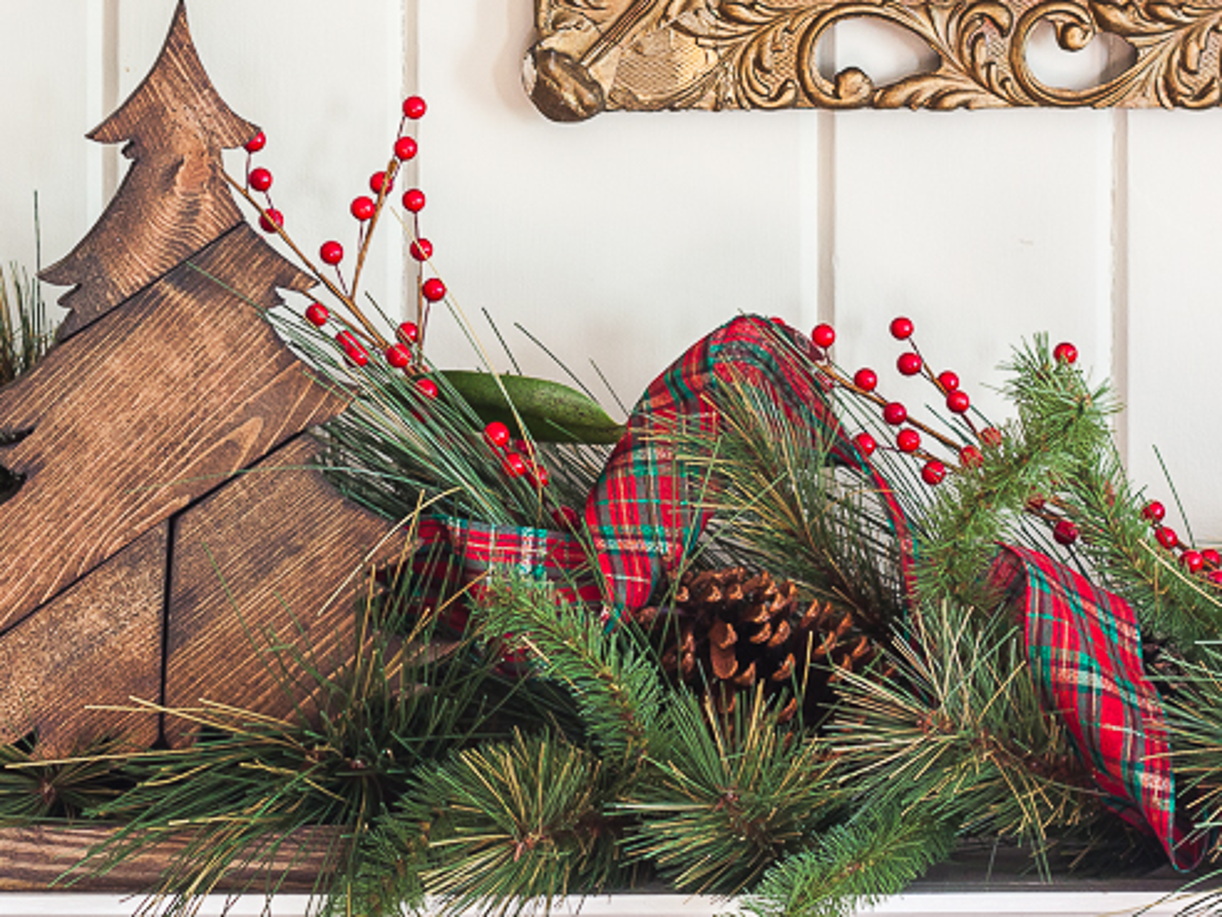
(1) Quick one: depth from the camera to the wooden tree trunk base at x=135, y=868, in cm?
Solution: 76.0 centimetres.
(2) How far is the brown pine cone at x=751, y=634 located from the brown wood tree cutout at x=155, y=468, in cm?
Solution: 24.7 centimetres.
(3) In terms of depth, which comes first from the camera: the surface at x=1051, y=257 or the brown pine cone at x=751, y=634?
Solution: The brown pine cone at x=751, y=634.
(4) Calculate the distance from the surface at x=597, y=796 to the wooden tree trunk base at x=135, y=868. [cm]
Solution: 17.9 centimetres.
